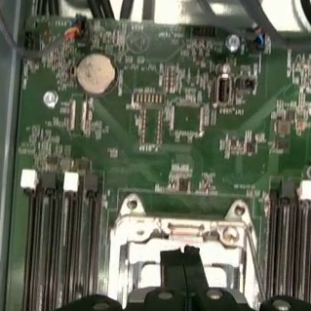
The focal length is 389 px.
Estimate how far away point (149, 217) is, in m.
0.20
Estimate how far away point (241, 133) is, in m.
0.20
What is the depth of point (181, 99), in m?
0.20
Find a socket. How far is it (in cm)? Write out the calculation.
Position in the image: (185, 237)
Opposite edges: (109, 249), (256, 251)
Size in the image = √((256 − 109)² + (251 − 249)²) = 147 px
Physical size ≈ 7.6 cm
Distance = focal length × physical size ÷ size in the image = 389 × 7.6 ÷ 147 = 20.1 cm
